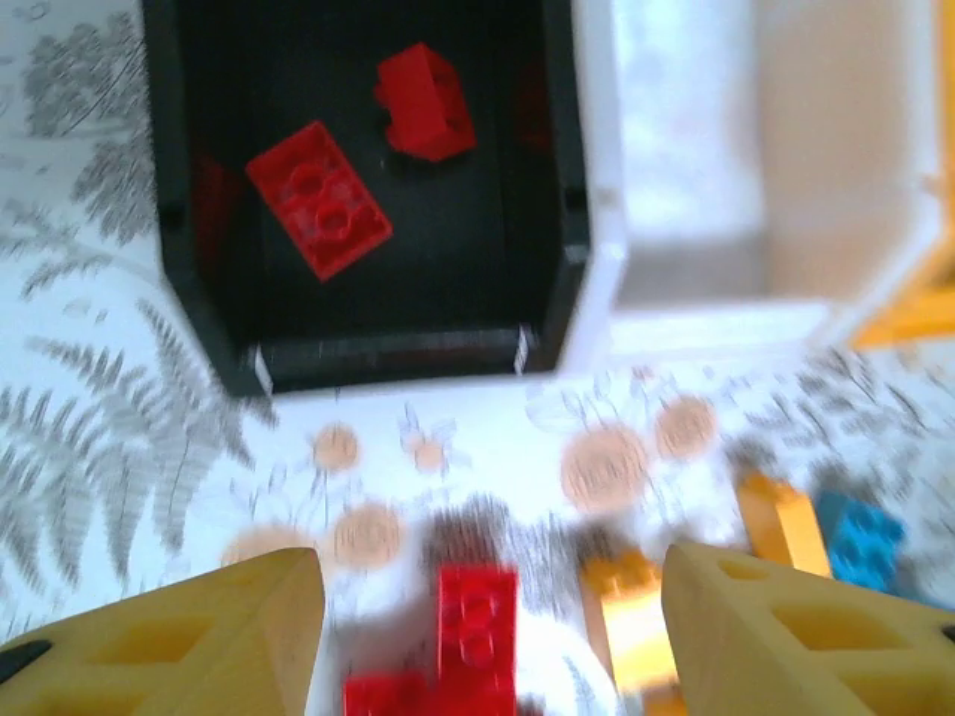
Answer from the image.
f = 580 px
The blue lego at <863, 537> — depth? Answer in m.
About 0.256 meters from the camera.
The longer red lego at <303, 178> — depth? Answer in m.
About 0.212 meters from the camera.
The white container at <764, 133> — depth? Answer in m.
About 0.251 meters from the camera.
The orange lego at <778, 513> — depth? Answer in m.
About 0.237 meters from the camera.
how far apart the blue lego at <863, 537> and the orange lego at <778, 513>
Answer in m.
0.053 meters or so.
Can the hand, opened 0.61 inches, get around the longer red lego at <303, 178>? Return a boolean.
False
